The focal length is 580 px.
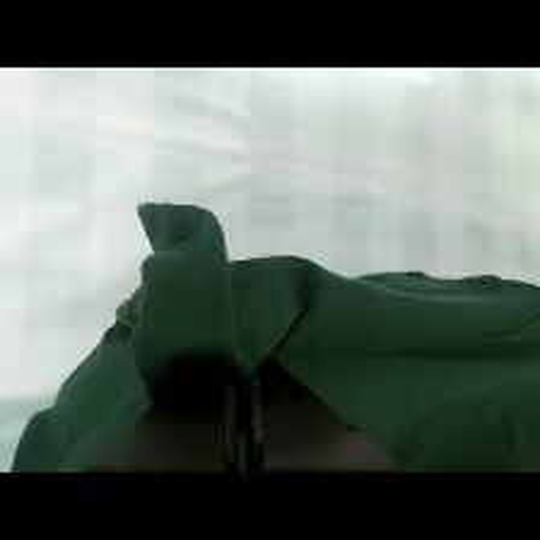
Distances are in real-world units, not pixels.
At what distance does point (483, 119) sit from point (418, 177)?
0.111 meters

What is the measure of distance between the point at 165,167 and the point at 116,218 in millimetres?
52

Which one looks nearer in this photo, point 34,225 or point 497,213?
point 34,225

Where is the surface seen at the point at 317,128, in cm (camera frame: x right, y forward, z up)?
(5.4, 47.5, 12.4)

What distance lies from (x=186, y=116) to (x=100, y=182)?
0.083 metres

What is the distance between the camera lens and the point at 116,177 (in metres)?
0.395

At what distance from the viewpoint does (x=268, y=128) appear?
1.489 feet

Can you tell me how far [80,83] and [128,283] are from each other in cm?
13.8

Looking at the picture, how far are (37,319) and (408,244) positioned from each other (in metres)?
0.315

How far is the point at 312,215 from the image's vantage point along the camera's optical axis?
46.6 centimetres

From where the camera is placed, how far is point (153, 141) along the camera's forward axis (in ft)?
1.341

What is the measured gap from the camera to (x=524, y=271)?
1.900 feet

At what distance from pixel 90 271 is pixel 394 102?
0.310 m

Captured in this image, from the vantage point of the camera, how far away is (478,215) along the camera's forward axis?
0.553m

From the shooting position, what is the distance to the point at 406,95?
523 mm

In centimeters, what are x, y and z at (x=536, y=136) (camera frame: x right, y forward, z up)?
(29.7, 60.4, 15.0)

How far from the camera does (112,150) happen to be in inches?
15.53

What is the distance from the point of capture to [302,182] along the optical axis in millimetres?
464

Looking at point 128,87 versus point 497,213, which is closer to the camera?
point 128,87

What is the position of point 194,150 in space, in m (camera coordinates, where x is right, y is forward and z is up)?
(-0.042, 0.423, 0.094)
